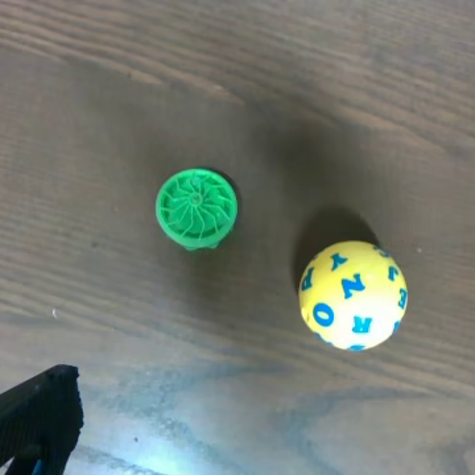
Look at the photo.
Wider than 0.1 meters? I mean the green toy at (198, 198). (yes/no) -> No
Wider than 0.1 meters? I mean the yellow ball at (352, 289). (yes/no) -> No
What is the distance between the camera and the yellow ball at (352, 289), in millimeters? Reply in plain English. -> The camera sees the yellow ball at (352, 289) at a depth of 237 millimeters.
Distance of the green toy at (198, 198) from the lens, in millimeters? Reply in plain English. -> From where the picture was taken, the green toy at (198, 198) is about 276 millimeters away.
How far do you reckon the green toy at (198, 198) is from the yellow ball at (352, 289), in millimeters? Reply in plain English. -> In the real scene, the green toy at (198, 198) and the yellow ball at (352, 289) are separated by 114 millimeters, point to point.
